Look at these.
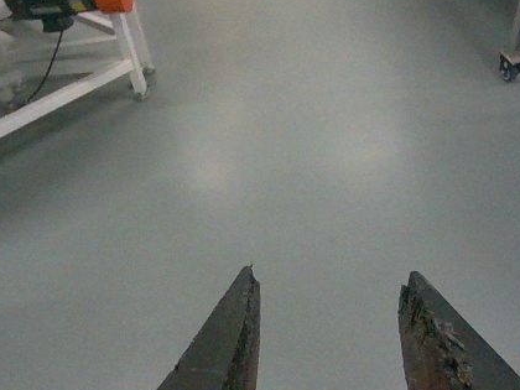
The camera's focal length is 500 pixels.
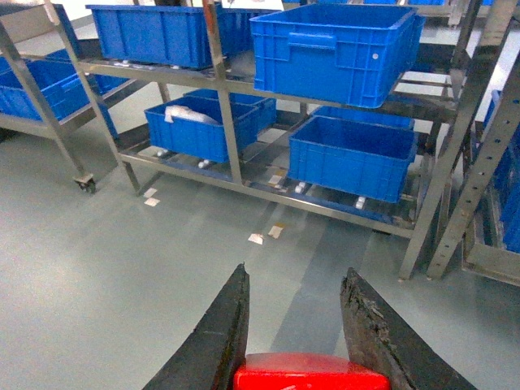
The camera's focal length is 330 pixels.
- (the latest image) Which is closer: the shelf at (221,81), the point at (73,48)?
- the shelf at (221,81)
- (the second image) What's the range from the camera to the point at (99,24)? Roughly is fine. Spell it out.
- one hundred fifteen centimetres
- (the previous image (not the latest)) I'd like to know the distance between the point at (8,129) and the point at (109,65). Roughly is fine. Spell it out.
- forty-three centimetres
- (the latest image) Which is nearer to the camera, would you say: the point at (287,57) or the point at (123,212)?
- the point at (287,57)
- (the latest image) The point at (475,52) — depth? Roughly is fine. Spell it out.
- seventy centimetres
